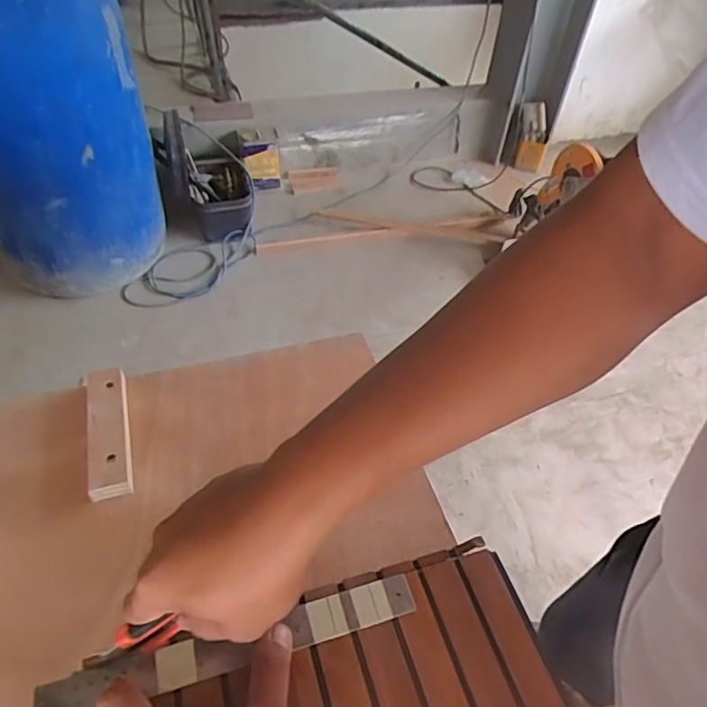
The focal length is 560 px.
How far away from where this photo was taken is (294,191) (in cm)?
243.8

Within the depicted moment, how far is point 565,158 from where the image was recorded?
77.15 inches

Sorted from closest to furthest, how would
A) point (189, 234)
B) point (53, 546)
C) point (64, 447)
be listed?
point (53, 546) → point (64, 447) → point (189, 234)

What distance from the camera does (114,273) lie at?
193.8 centimetres

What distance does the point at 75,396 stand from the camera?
0.562 m

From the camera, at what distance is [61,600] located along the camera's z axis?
0.441m

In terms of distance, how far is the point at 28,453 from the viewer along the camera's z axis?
1.743ft

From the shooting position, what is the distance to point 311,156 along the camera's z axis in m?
2.473

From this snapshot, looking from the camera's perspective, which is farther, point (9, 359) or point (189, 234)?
point (189, 234)

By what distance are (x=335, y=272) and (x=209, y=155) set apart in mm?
747

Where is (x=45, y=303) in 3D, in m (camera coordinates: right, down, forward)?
(-0.999, -0.162, 1.825)

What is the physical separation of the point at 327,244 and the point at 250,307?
0.478 metres

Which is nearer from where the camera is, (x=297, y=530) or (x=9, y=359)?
(x=297, y=530)

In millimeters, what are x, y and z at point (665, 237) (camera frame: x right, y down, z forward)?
(159, -59, 287)

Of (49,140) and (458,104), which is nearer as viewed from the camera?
(49,140)

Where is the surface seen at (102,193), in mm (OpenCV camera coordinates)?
(-803, -512, 1797)

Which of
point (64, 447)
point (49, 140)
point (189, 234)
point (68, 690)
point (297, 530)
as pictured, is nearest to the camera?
point (297, 530)

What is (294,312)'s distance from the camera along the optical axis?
1951 mm

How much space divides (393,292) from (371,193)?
65.2 cm

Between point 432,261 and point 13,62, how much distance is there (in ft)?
4.738

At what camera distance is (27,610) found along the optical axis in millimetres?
436

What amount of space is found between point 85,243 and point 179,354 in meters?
0.462

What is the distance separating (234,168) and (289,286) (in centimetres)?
62.7
